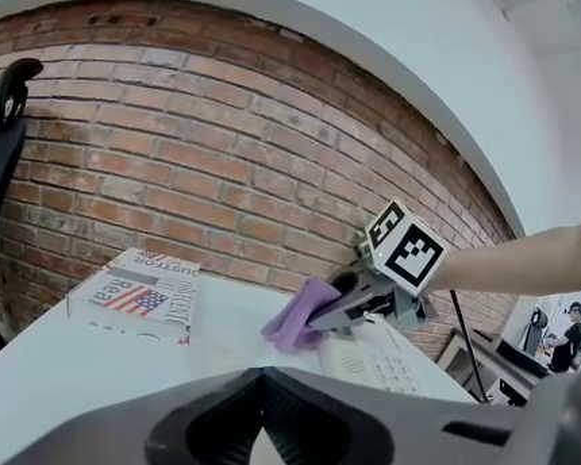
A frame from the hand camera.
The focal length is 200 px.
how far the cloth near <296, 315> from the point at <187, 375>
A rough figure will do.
About 16 centimeters
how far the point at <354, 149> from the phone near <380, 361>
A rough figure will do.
About 53 centimeters
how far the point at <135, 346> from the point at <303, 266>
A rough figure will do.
About 46 centimeters
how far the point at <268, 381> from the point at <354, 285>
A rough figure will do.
About 20 centimeters
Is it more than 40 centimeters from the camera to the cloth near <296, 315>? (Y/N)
N
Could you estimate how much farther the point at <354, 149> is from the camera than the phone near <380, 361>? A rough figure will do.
About 31 centimeters
